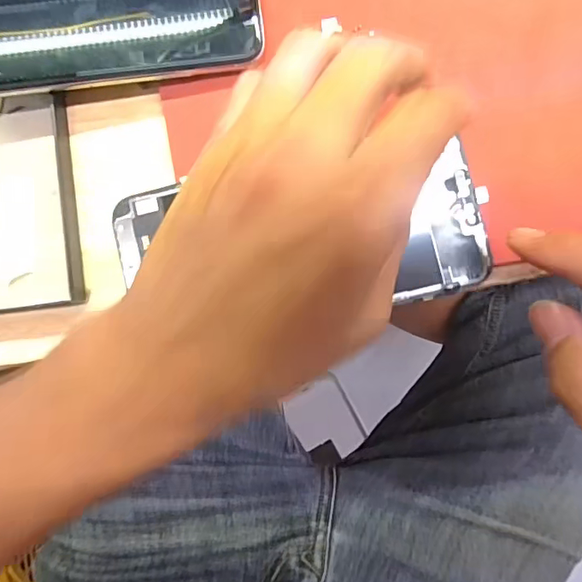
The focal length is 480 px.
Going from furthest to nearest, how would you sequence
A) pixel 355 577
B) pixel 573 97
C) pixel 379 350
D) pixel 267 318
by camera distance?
pixel 379 350 → pixel 355 577 → pixel 573 97 → pixel 267 318

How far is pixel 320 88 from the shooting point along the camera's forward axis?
0.14 meters

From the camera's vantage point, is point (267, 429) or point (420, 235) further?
point (267, 429)

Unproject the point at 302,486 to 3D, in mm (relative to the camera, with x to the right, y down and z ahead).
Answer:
(9, 150, 387)

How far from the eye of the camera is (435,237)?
0.21 meters

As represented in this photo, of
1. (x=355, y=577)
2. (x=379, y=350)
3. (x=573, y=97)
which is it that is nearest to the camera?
(x=573, y=97)

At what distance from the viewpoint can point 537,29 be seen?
0.20 m

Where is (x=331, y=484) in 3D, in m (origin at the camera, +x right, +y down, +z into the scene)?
(0.031, 0.150, 0.391)

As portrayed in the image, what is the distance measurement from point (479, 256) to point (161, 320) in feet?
0.46

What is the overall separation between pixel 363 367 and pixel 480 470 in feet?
1.57

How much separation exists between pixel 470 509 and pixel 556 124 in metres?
0.30

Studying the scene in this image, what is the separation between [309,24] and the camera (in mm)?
209

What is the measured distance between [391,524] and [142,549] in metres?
0.19

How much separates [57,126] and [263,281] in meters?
0.15

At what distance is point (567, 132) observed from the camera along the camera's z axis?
0.21 m

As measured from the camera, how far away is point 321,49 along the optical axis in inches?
5.59

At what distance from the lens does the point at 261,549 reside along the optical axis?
0.35 m

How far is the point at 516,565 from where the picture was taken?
15.28 inches

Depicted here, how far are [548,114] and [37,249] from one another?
0.786 feet

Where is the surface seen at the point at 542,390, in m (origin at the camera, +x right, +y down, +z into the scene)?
(0.208, 0.081, 0.414)

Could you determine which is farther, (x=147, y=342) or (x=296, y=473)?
(x=296, y=473)

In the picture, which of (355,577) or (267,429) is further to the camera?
(267,429)

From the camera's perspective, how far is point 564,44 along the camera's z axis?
20.5cm
